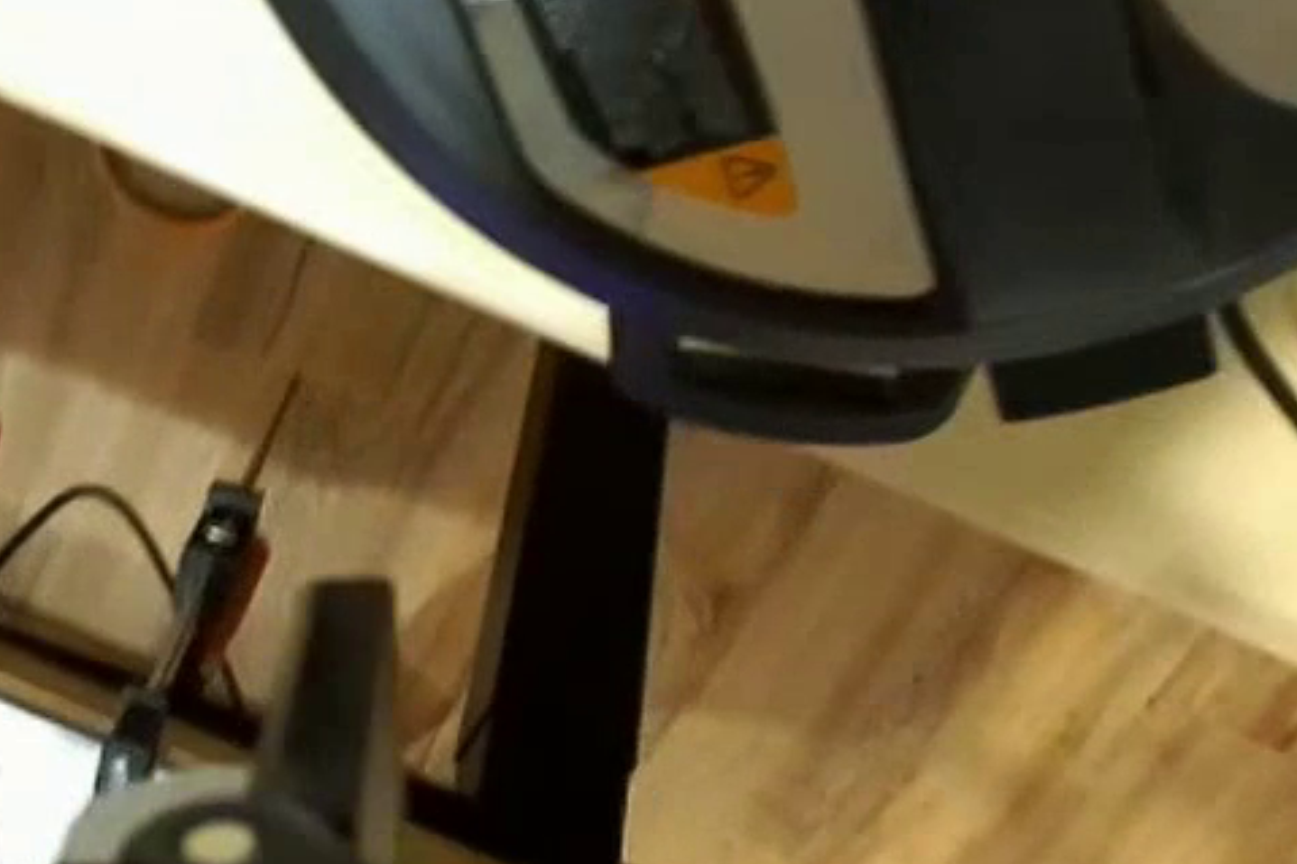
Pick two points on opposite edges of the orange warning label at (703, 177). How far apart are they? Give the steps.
True span ≈ 2.7 cm
Endpoints: (643, 177), (792, 177)
Span in pixels = 792 - 643 = 149 px
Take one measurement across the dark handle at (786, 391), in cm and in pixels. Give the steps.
True span ≈ 7.4 cm
Endpoints: (606, 365), (949, 415)
Span in pixels = sqrt((949 - 606)^2 + (415 - 365)^2) = 347 px
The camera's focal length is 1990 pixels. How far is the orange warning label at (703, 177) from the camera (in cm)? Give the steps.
Distance = focal length * true span / span in pixels = 1990 * 2.7 / 149 = 36.1 cm
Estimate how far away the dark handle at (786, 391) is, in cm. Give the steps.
Distance = focal length * true span / span in pixels = 1990 * 7.4 / 347 = 42.4 cm
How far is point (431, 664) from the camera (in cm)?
183.6
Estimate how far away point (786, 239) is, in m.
0.363
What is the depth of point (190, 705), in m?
0.799
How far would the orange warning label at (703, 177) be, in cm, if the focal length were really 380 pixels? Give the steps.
Distance = focal length * true span / span in pixels = 380 * 2.7 / 149 = 6.9 cm
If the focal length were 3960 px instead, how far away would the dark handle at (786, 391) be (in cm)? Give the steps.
Distance = focal length * true span / span in pixels = 3960 * 7.4 / 347 = 84.4 cm
